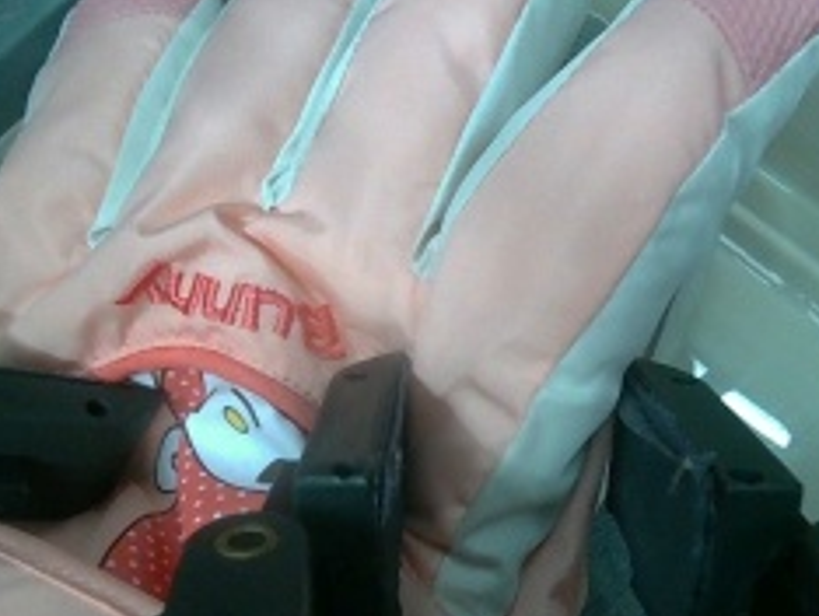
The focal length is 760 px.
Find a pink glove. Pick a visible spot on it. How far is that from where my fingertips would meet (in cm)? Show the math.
Where the fingertips would meet: at (496, 432), depth: about 11.2 cm
Pink glove: at (330, 173), depth: about 9.9 cm
Ahead = object depth - fingertip depth = 9.9 - 11.2 = -1.3 cm
Right of the fingertips: about -2.3 cm
Down from the fingertips: about -3.5 cm
Straight-line distance = sqrt(ahead^2 + right^2 + down^2) = sqrt((-1.3)^2 + (-2.3)^2 + (-3.5)^2) = 4.4 cm
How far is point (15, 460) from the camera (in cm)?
8.6
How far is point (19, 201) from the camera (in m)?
0.099
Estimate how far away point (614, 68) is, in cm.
9.1
